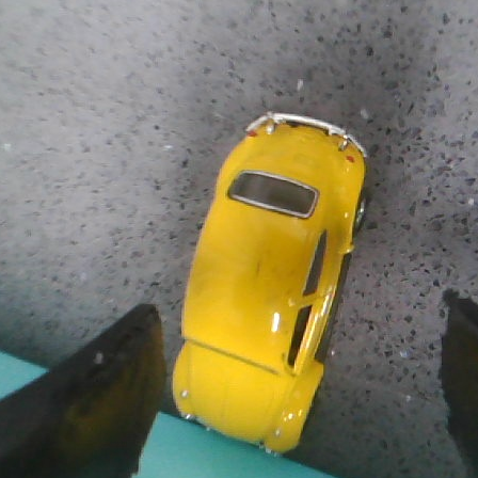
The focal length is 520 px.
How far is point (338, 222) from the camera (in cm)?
15.4
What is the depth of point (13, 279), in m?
0.215
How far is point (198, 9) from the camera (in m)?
0.183
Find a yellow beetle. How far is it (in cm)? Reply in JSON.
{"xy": [289, 204], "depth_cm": 14.4}
